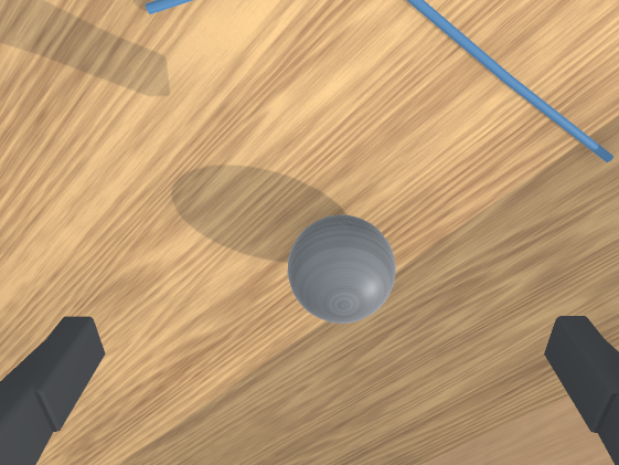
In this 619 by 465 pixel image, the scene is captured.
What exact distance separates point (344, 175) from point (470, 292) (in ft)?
0.269

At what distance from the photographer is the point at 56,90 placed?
0.146m

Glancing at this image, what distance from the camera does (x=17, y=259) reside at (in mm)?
185

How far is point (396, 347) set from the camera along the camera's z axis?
0.212m

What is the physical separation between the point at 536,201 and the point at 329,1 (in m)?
0.107

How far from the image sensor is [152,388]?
0.757 feet

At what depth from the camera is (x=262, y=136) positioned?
15.3 cm

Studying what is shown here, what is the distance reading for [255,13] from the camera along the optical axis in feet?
0.433

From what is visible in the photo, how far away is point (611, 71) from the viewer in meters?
0.139

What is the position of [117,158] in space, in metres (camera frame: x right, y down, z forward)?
(-0.070, -0.027, 0.159)

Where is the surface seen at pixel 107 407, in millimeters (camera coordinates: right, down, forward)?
(-111, 96, 240)

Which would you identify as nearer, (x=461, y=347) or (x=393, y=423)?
(x=461, y=347)

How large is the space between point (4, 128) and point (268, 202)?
9.5 centimetres

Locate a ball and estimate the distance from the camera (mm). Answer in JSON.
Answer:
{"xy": [341, 268], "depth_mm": 140}

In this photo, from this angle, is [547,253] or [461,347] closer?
[547,253]

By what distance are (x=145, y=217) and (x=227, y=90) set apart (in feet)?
0.206

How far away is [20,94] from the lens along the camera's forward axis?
0.482 feet

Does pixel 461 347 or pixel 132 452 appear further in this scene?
pixel 132 452
